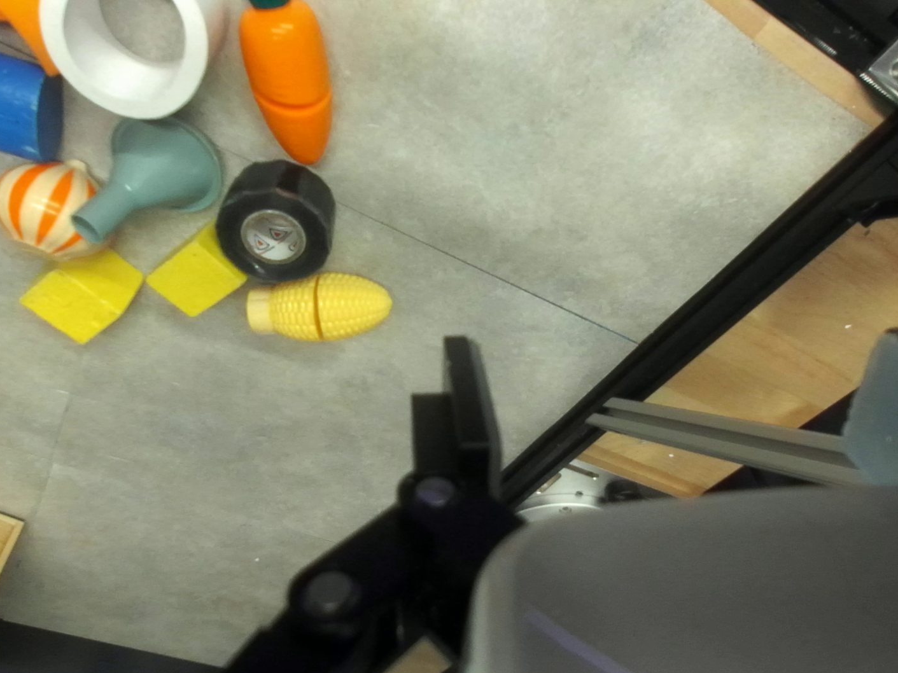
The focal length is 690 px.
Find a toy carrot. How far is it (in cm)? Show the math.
Pixel: (278, 32)
Edges: (251, 88), (328, 72)
Span in pixels = √((328 − 251)² + (88 − 72)²) = 79 px
Actual span ≈ 3.3 cm
Distance from the camera = focal length × actual span / span in pixels = 690 × 3.3 / 79 = 28.8 cm
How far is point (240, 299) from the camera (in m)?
0.400
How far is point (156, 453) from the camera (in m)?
0.504
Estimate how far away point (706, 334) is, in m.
0.385
